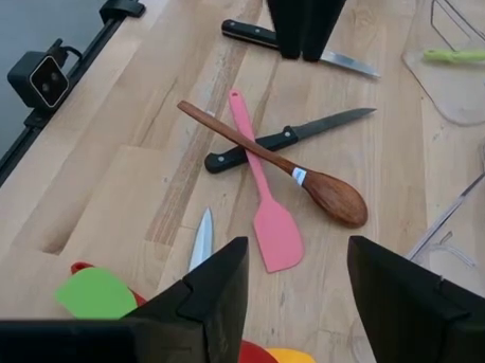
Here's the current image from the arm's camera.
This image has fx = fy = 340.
Hey, how would you shift the brown spoon at pixel x=337, y=198 so it ends up where the steel knife at pixel x=218, y=162 is? Use the camera's left/right, up/down and forward/back.
=> 0.116 m left, 0.036 m up and 0.024 m forward.
Going from the brown spoon at pixel x=337, y=198 to the pink spatula at pixel x=277, y=233, what are the camera-frame left/right, up/down and forward/back distances?
=> 0.057 m left, 0.033 m down and 0.005 m back.
